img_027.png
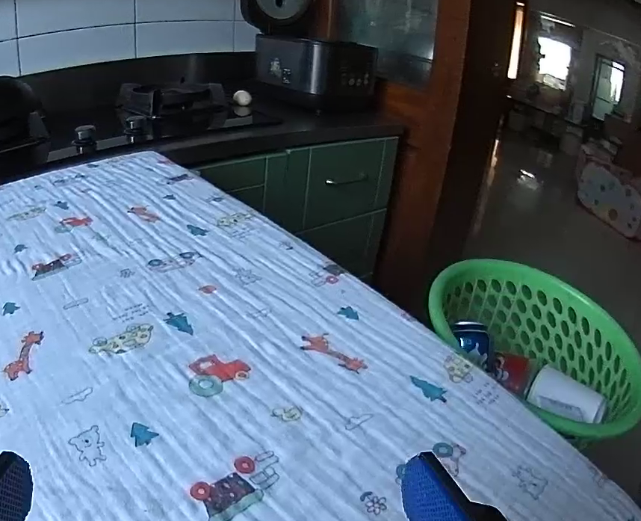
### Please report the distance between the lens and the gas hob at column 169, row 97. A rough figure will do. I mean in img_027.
About 95 centimetres

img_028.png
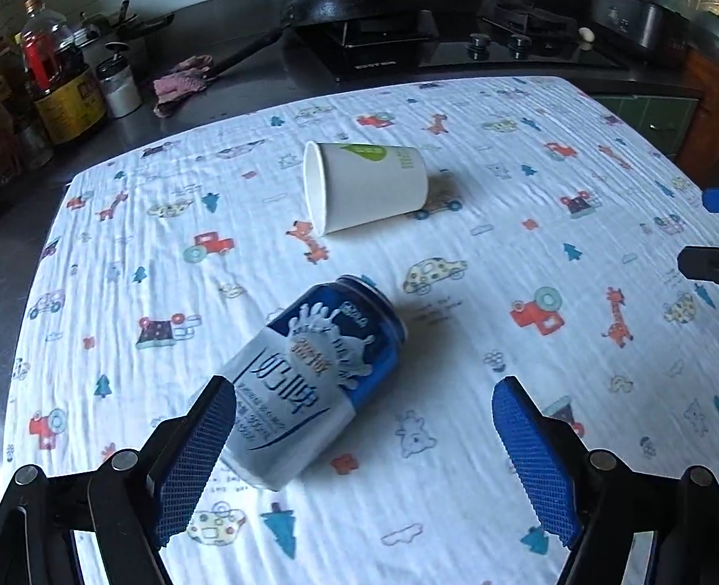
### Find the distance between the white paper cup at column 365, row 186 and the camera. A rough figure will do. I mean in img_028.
About 26 centimetres

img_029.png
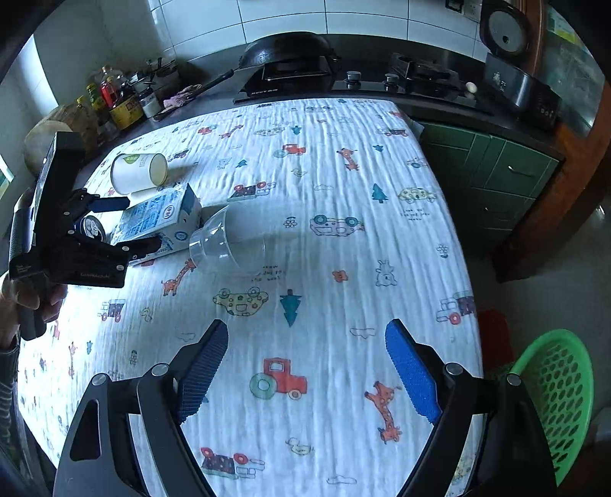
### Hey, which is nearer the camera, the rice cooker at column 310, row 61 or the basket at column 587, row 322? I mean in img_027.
The basket

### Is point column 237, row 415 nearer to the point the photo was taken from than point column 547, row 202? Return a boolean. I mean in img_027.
True

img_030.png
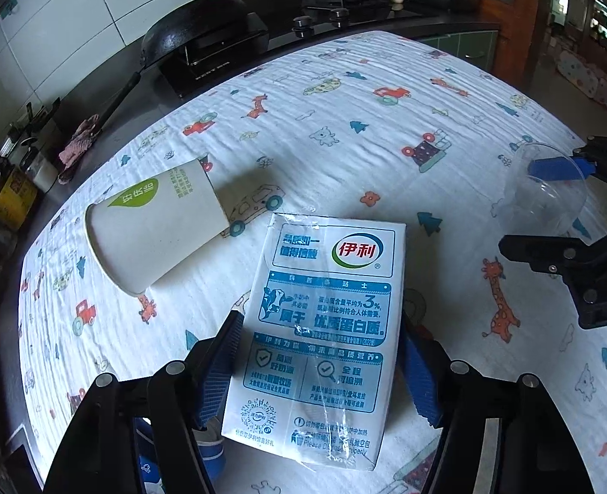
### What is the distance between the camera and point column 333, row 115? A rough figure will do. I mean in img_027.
About 113 centimetres

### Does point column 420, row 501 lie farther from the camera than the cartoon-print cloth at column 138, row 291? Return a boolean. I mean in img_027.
False

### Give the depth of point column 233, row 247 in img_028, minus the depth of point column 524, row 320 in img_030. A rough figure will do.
19 centimetres

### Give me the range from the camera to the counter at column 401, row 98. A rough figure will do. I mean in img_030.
About 23 centimetres

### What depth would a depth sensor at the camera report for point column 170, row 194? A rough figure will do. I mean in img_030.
About 14 centimetres

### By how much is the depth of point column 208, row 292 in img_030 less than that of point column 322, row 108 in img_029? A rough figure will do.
21 centimetres

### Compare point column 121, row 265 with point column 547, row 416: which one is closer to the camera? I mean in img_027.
Point column 547, row 416

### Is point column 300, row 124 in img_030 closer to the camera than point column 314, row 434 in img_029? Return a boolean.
False

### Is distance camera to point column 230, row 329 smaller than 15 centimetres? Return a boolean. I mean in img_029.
False

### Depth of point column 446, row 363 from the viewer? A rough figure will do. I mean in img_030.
About 7 centimetres

